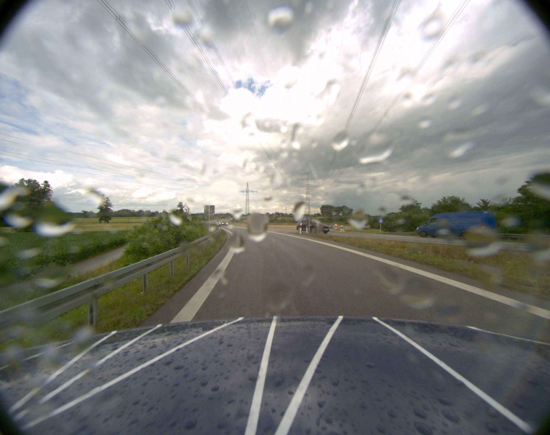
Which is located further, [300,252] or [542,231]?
[542,231]

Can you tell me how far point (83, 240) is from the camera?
33.9m

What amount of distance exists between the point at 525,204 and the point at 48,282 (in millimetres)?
46072

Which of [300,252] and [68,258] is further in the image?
[68,258]

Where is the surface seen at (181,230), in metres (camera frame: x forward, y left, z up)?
(11.74, 5.75, -0.66)

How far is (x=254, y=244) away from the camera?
12.4 metres

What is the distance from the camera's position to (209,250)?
32.5 ft

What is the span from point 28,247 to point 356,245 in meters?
41.5

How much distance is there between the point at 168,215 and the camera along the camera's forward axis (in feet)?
39.9

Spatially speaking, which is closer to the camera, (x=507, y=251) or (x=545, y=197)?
(x=507, y=251)

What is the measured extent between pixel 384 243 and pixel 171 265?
10.8 m

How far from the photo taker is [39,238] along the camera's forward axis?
38907mm

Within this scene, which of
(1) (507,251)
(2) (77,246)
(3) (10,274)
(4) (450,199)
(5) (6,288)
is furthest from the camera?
(4) (450,199)

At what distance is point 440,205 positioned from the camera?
7459cm

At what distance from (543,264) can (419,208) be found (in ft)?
265

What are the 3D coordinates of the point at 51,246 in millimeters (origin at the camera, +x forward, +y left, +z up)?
(26540, 30907, -3719)

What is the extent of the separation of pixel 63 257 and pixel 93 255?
519 cm

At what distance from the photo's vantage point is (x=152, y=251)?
8935 mm

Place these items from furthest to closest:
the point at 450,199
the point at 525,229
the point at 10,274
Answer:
the point at 450,199 → the point at 525,229 → the point at 10,274

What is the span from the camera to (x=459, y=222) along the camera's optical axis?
18.0 metres

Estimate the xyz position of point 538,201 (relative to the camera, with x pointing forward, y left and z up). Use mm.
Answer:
(25641, -34824, 2348)

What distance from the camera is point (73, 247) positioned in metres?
24.7

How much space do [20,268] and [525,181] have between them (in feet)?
192
